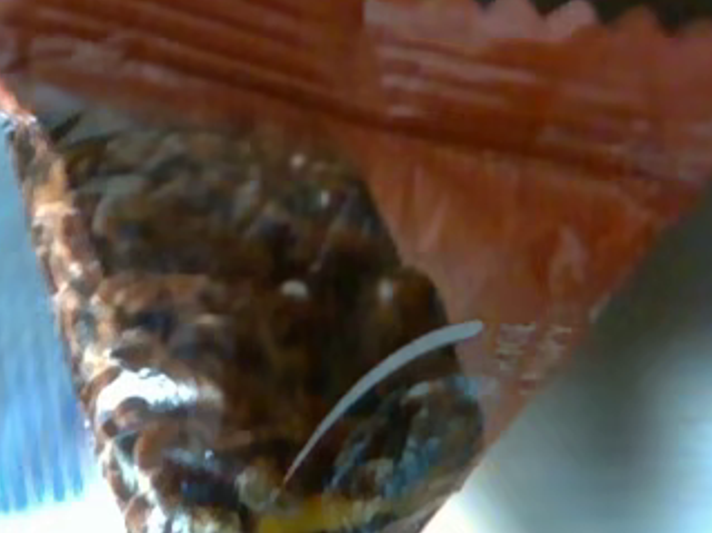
The estimated depth of point (597, 369) from the camera is 88 millimetres.
Out of point (208, 527) and point (534, 509), the one further from the camera is point (534, 509).
Looking through the camera, point (543, 507) is about 115 millimetres away.
